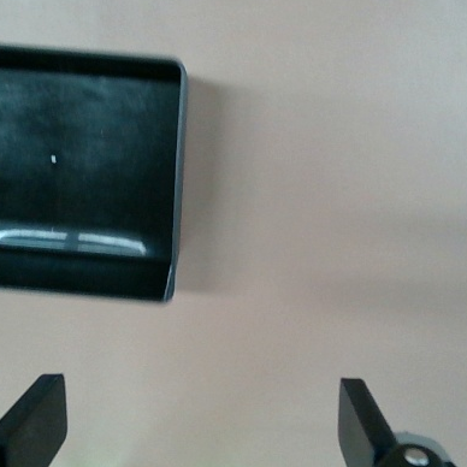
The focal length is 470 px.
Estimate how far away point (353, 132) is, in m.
0.53
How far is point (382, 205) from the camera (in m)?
0.55
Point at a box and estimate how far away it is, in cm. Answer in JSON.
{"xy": [11, 166], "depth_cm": 54.7}
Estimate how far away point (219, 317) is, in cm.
59.2
